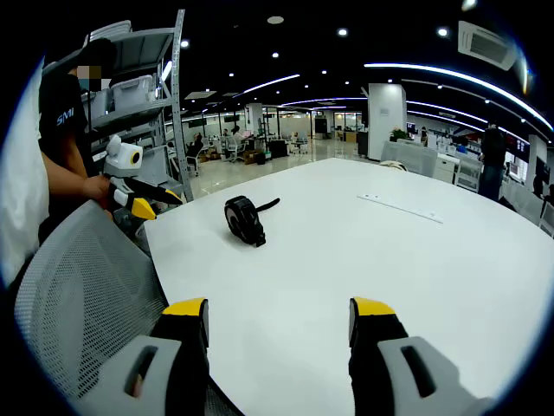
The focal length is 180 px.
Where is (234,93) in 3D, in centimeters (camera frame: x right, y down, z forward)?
(-145.4, -385.1, 478.5)

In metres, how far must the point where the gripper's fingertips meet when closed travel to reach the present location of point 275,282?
0.152

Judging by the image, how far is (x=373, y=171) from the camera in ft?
2.808

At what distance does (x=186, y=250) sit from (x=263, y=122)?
5992mm

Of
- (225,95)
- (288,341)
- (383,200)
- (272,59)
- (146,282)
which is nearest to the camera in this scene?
(288,341)

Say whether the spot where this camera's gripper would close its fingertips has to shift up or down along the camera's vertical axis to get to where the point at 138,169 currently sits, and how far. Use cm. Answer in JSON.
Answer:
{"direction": "up", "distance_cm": 15.4}

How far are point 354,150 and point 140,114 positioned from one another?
5510 mm

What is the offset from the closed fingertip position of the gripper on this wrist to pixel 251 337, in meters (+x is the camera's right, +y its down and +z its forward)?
(-0.039, 0.089, 0.061)

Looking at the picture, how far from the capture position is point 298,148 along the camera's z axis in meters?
5.271

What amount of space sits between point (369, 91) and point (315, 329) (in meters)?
5.885

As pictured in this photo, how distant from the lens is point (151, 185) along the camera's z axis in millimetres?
314

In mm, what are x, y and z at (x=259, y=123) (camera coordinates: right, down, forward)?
(-678, -2988, 5497)

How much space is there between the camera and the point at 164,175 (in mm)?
1055

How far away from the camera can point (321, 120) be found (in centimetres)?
522.1

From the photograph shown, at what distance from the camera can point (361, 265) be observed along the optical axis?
0.931ft

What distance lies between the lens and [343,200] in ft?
1.750

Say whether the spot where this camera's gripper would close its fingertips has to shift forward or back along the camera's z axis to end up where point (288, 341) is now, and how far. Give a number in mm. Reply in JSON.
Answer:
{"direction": "forward", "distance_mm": 55}

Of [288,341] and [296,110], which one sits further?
[296,110]

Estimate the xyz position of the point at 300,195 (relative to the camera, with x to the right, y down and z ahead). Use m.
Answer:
(0.068, -0.061, 0.589)

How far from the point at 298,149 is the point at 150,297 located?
5.478 meters

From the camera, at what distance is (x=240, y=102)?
5.258 m

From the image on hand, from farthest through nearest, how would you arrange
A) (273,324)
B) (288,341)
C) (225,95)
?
(225,95) > (273,324) > (288,341)

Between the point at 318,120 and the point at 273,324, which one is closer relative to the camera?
the point at 273,324

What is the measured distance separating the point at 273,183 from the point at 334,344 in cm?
62.3

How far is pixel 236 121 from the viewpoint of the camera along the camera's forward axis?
17.762 ft

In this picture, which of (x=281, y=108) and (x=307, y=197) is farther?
(x=281, y=108)

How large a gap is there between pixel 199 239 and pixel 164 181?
0.948 m
